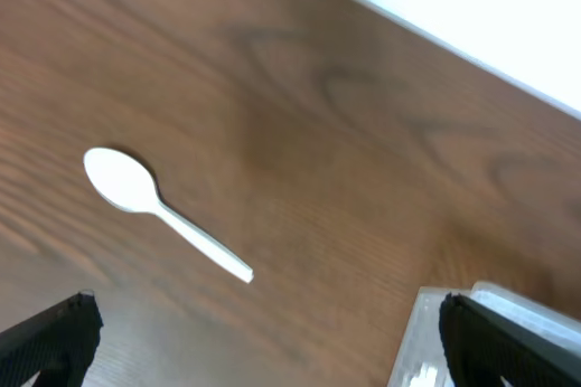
how far is the white plastic spoon near (122,180) in front of gripper along the direction its pointing
A: 20.9 cm
B: 45.6 cm
A
Sideways adjustment for the white plastic spoon near (122,180)?
A: 12.2 cm left
B: 12.2 cm right
A
